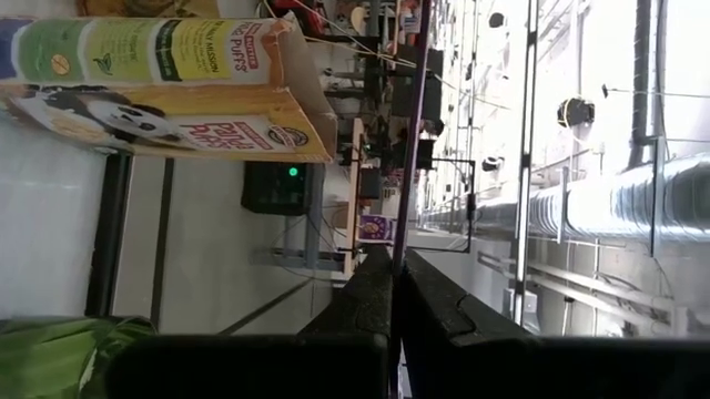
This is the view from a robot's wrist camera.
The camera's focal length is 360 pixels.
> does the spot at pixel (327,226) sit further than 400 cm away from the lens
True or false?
False
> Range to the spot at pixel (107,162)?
Approximately 41.1 cm
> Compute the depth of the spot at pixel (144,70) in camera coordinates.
Approximately 22.1 cm
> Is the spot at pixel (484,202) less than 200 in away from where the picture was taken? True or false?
True
